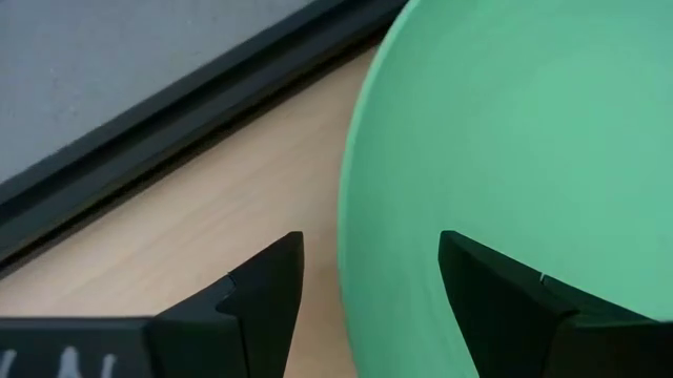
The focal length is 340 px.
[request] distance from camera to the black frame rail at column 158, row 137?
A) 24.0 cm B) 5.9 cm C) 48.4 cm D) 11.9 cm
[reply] D
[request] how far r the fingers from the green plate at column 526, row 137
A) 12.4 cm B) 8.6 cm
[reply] B
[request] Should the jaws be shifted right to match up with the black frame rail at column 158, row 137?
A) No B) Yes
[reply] A
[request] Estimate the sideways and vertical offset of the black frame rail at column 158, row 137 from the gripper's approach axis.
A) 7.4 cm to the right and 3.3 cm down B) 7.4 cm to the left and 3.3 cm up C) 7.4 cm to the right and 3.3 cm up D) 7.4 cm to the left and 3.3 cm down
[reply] B
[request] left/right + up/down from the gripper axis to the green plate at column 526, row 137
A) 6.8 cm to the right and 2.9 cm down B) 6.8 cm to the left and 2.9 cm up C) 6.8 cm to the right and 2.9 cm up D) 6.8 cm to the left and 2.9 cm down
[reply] C
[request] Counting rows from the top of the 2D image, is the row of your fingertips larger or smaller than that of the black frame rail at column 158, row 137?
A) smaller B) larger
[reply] B
